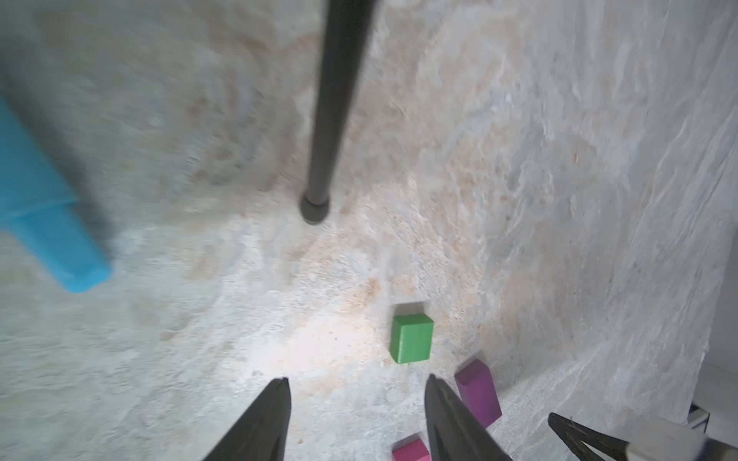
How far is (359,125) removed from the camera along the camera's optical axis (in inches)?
6.42

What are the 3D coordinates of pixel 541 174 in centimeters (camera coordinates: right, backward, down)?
(15.7, -22.1, -5.3)

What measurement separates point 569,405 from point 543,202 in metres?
0.24

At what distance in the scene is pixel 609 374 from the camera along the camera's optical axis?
1.046 feet

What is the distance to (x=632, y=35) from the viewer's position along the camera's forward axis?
22.3cm

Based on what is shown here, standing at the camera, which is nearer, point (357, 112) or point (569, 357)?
point (357, 112)

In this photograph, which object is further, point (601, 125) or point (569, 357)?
point (569, 357)

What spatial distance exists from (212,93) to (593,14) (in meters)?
0.29

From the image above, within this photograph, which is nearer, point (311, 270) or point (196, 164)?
point (196, 164)

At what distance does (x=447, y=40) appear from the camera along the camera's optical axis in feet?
0.56

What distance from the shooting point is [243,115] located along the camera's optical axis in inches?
5.59

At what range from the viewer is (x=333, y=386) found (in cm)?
19.4

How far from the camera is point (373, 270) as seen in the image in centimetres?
18.6

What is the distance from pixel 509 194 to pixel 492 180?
2.2 centimetres

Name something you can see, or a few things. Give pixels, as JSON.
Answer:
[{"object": "blue microphone", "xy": [43, 208]}]

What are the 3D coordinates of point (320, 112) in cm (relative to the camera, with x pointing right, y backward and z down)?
(-1.3, -8.7, -4.1)

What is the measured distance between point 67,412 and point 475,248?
0.921 ft

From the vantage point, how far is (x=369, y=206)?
0.18 meters
